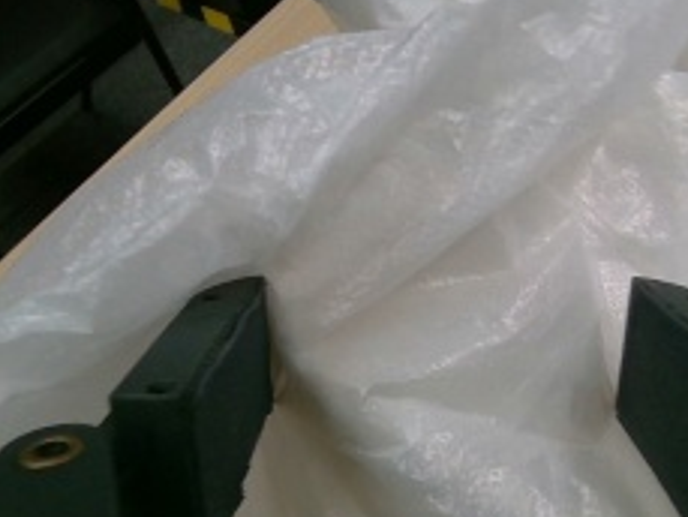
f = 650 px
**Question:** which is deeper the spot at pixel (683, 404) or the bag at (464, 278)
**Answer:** The bag at (464, 278)

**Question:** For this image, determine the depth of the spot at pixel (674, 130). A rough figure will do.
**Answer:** ~143 millimetres

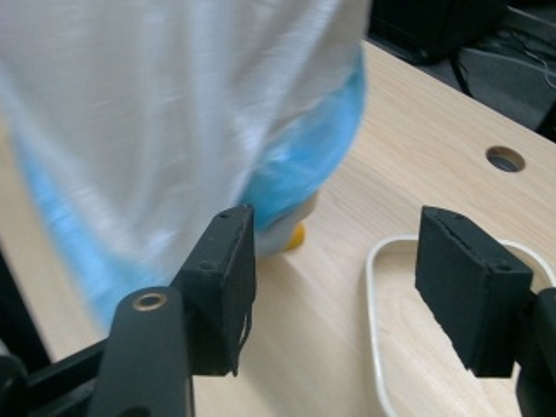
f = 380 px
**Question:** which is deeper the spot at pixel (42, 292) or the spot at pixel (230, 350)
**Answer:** The spot at pixel (42, 292)

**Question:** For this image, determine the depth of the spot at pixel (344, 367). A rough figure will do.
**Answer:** ~302 millimetres

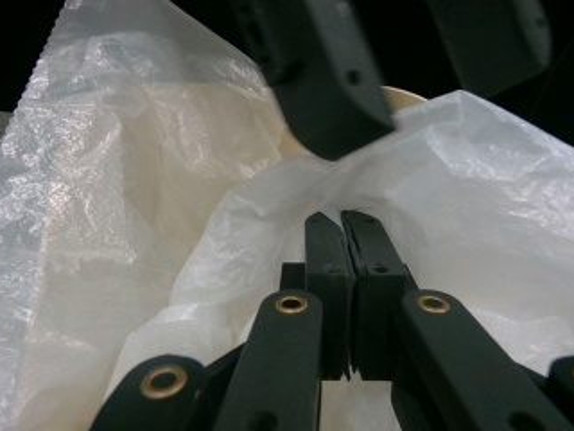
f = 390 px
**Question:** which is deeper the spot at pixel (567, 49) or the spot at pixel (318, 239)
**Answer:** The spot at pixel (567, 49)

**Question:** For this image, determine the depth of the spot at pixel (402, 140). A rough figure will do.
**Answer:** ~96 millimetres

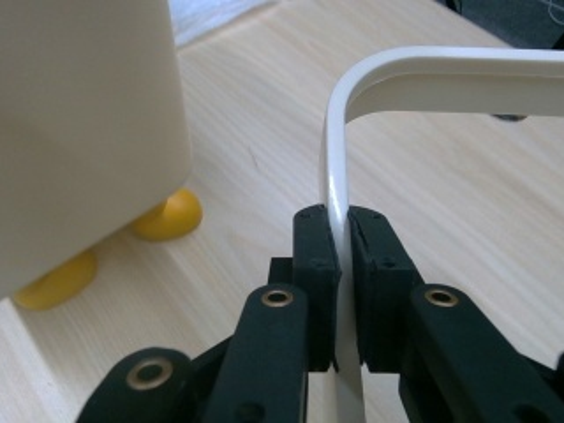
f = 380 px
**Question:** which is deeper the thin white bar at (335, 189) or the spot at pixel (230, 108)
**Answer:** The spot at pixel (230, 108)

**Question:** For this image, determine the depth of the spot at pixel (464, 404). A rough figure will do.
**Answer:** ~50 millimetres

